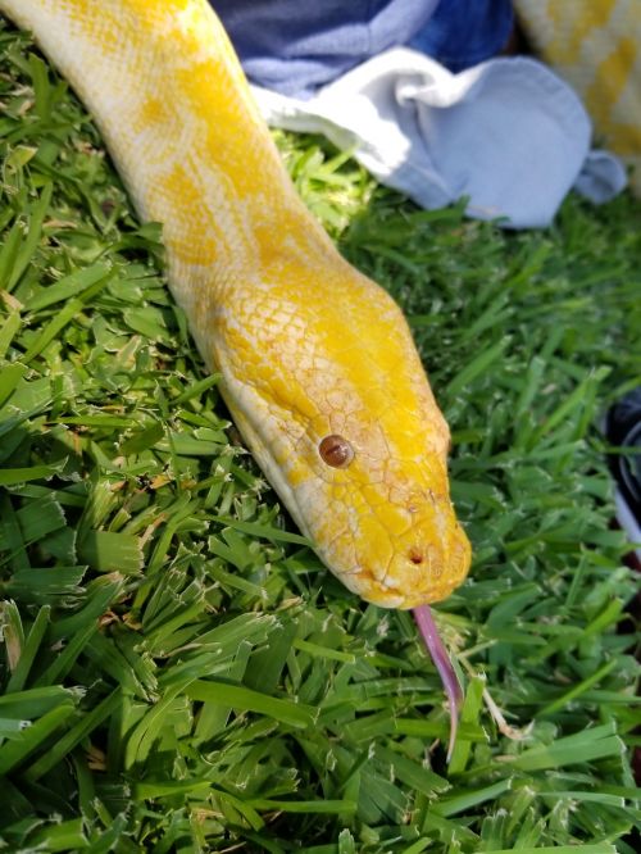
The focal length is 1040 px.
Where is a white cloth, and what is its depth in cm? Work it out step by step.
Location: (460, 135)
Edges: (255, 89), (624, 171)
Span in pixels = sqrt((624 - 255)^2 + (171 - 89)^2) = 378 px
Real span ≈ 25.0 cm
Depth = focal length * real span / span in pixels = 1040 * 25.0 / 378 = 68.8 cm
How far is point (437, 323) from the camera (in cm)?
57.8
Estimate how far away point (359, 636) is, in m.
0.458
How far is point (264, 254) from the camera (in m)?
0.476
